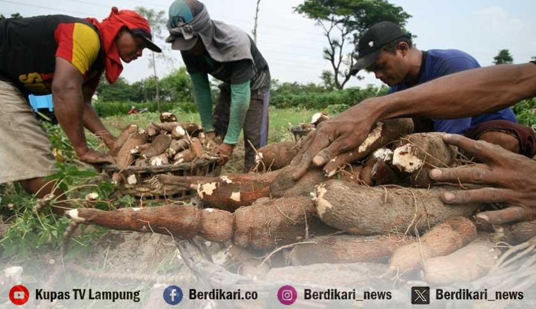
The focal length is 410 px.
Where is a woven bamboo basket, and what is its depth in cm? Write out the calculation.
Location: (157, 188)
Opposite edges: (109, 174), (220, 170)
Size in the image = √((220 - 109)² + (174 - 170)²) = 111 px
Physical size ≈ 44.1 cm
Distance from the camera = focal length × physical size / size in the image = 410 × 44.1 / 111 = 162.9 cm
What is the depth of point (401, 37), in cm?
156.0
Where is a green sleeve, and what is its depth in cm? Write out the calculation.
Location: (237, 111)
Opposite edges: (231, 144), (244, 82)
Size in the image = √((244 - 231)² + (144 - 82)²) = 63 px
Physical size ≈ 30.2 cm
Distance from the camera = focal length × physical size / size in the image = 410 × 30.2 / 63 = 196.5 cm
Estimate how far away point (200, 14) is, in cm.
184.1
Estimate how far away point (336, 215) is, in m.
1.01
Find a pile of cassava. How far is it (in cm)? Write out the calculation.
Location: (160, 147)
Opposite edges: (113, 157), (219, 140)
Size in the image = √((219 - 113)² + (157 - 140)²) = 107 px
Physical size ≈ 47.5 cm
Distance from the camera = focal length × physical size / size in the image = 410 × 47.5 / 107 = 182.0 cm
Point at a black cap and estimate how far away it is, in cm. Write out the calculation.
Location: (376, 43)
Opposite edges: (349, 70), (395, 23)
Size in the image = √((395 - 349)² + (70 - 23)²) = 66 px
Physical size ≈ 25.4 cm
Distance from the camera = focal length × physical size / size in the image = 410 × 25.4 / 66 = 157.8 cm
